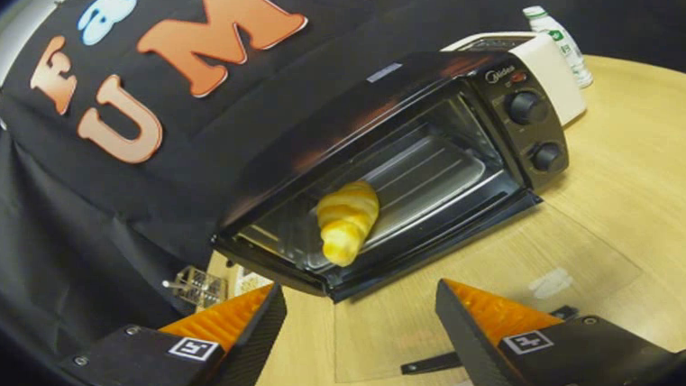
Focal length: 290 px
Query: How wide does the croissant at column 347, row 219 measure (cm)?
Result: Approximately 6.7 cm.
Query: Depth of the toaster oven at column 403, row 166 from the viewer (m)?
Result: Approximately 0.401 m.
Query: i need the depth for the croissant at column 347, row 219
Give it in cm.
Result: Approximately 32.8 cm.
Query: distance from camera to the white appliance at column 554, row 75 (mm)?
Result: Approximately 284 mm.
